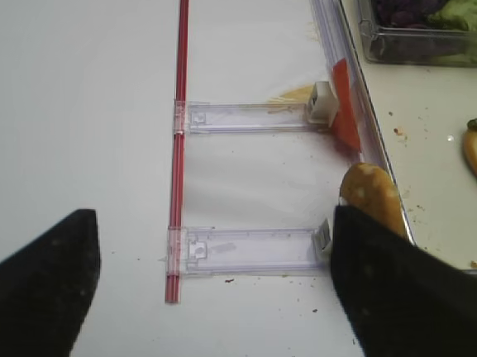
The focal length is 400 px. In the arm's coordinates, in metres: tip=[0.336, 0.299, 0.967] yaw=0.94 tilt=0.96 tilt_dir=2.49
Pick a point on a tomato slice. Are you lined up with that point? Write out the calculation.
Tomato slice: pixel (345, 111)
Where the gripper would land, going straight down: (204, 341)
Error right in the picture ≈ 0.123 m
Error up in the picture ≈ 0.176 m
Picture right, in the arm's axes = (cos(yaw), sin(yaw)) = (cos(0.94), sin(0.94)) = (0.590, 0.808)
Picture up, in the arm's axes = (-sin(yaw), cos(yaw)) = (-0.808, 0.590)
Move = error right × picture right + error up × picture up = 0.123 × (0.590, 0.808) + 0.176 × (-0.808, 0.590) = (-0.070, 0.203) m
Target = tip + move = (0.336, 0.299) + (-0.070, 0.203) = (0.266, 0.502) m
Length of the move = √((-0.070)² + 0.203²) = 0.215 m
Lined up (within 0.02 m)? 0.215 ≥ 0.02, so no
